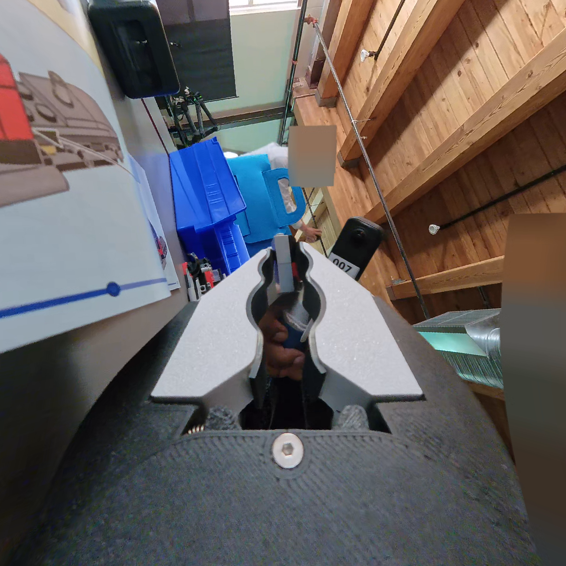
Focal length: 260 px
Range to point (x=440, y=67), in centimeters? 253.2
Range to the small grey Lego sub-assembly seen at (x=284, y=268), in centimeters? 14.6
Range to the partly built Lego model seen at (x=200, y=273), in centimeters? 32.7
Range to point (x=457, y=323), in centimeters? 207.2
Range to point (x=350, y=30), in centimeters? 335.0
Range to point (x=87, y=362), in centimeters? 9.7
